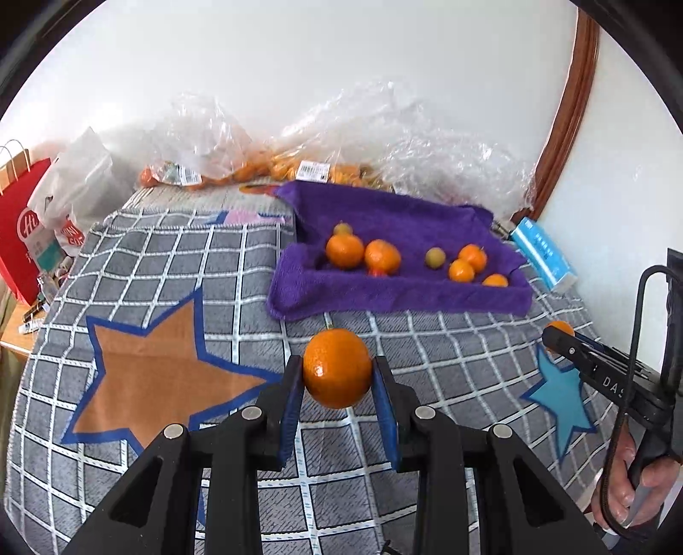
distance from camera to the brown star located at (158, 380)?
Roughly 0.156 m from the viewpoint.

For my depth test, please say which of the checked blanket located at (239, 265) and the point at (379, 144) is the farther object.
The point at (379, 144) is the farther one.

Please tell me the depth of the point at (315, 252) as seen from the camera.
It's roughly 0.260 m from the lens.

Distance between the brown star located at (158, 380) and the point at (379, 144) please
That's roughly 0.483 m.

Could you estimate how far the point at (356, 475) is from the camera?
Roughly 0.143 m from the viewpoint.

